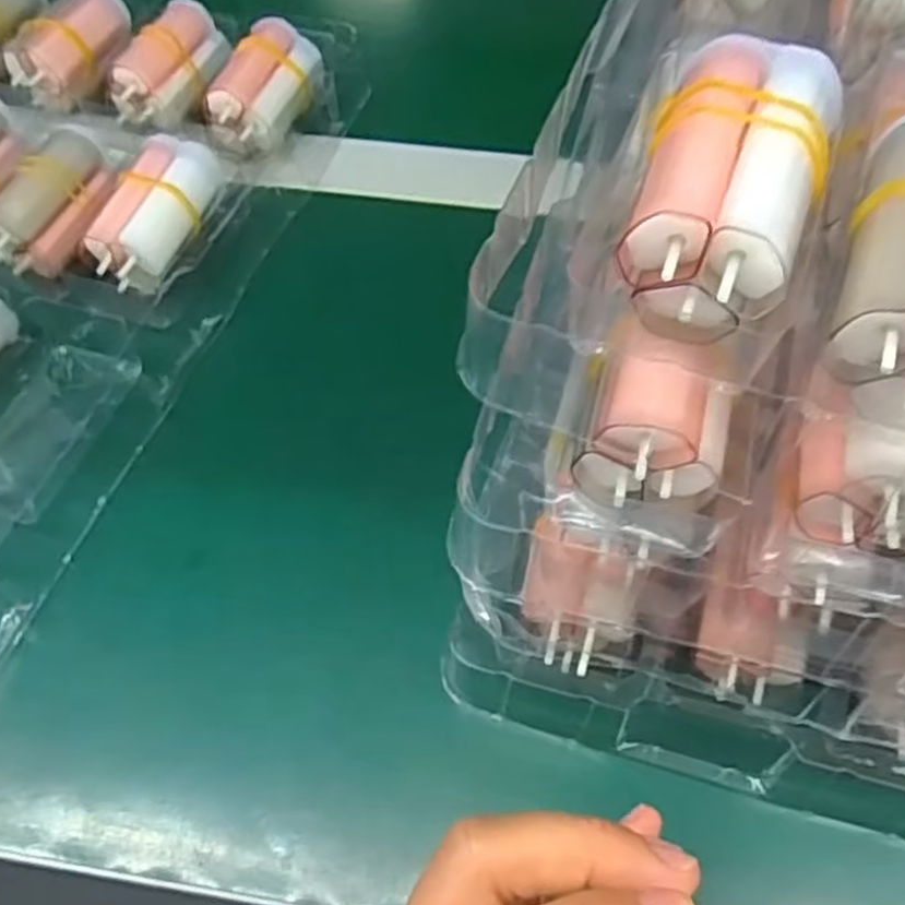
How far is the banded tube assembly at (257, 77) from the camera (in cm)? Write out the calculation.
Endpoints: (301, 33), (221, 144)
Physical span ≈ 6.4 cm
Span in the image = √((301 − 221)² + (144 − 33)²) = 137 px
Focal length ≈ 800 px
Distance = focal length × physical span / span in the image = 800 × 6.4 / 137 = 37.4 cm
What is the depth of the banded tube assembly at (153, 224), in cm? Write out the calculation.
Endpoints: (205, 145), (117, 287)
Physical span ≈ 6.9 cm
Span in the image = √((205 − 117)² + (287 − 145)²) = 167 px
Distance = focal length × physical span / span in the image = 800 × 6.9 / 167 = 33.1 cm
